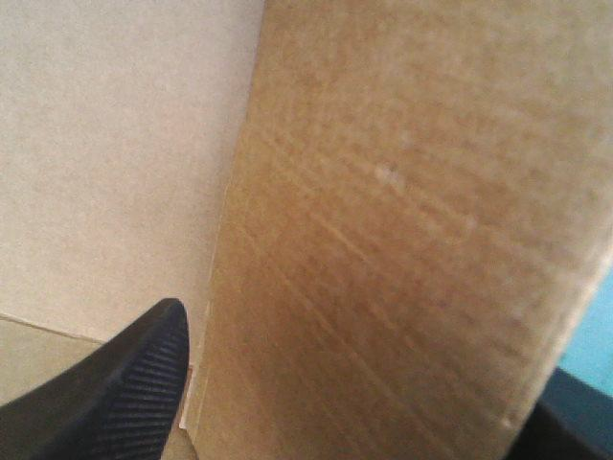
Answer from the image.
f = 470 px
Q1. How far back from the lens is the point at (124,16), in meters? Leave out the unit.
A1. 0.184

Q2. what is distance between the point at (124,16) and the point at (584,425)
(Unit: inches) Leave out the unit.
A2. 7.5

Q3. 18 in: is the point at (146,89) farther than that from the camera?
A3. no

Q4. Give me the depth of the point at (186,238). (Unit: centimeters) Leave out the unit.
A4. 19.8

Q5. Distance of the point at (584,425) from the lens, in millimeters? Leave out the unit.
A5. 68

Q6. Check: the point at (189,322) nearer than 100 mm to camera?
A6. no

